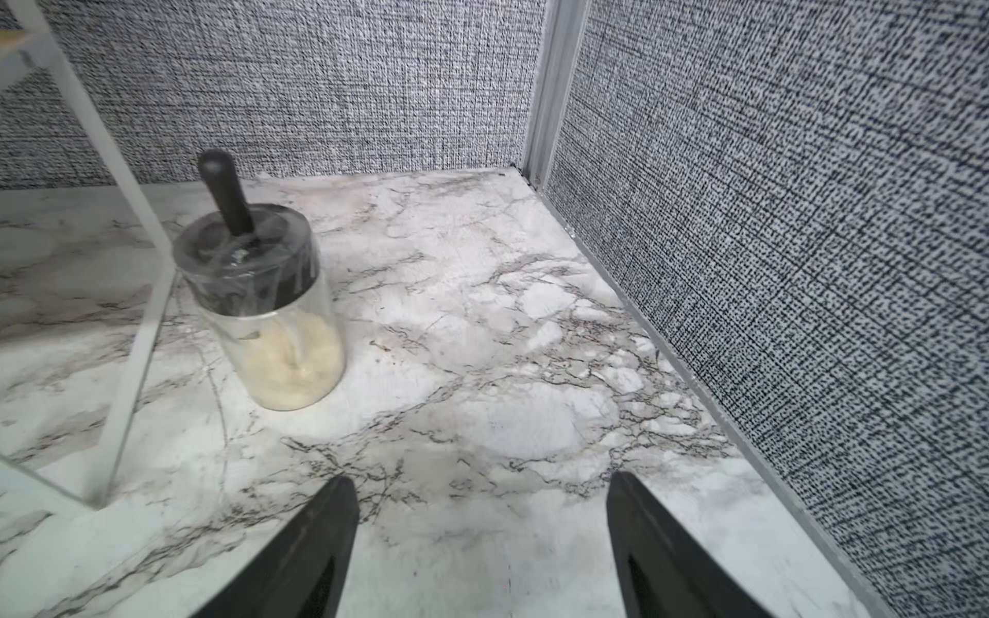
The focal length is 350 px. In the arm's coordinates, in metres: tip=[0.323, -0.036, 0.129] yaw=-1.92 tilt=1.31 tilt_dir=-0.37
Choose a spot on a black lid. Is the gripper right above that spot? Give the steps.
Black lid: pixel (256, 293)
Going straight down, the gripper lands at: (461, 598)
Gap right in the picture: about -0.110 m
Gap up in the picture: about 0.088 m
Picture right, in the arm's axes = (cos(yaw), sin(yaw)) = (cos(-1.92), sin(-1.92)) = (-0.342, -0.940)
Picture up, in the arm's axes = (-sin(yaw), cos(yaw)) = (0.940, -0.342)
Move = gap right * picture right + gap up * picture up = -0.110 * (-0.342, -0.940) + 0.088 * (0.940, -0.342) = (0.120, 0.073) m
Target = tip + move = (0.323, -0.036) + (0.120, 0.073) = (0.443, 0.037) m
Distance to move = sqrt(0.120^2 + 0.073^2) = 0.140 m
Lined up (within 0.02 m)? 0.140 >= 0.02, so no
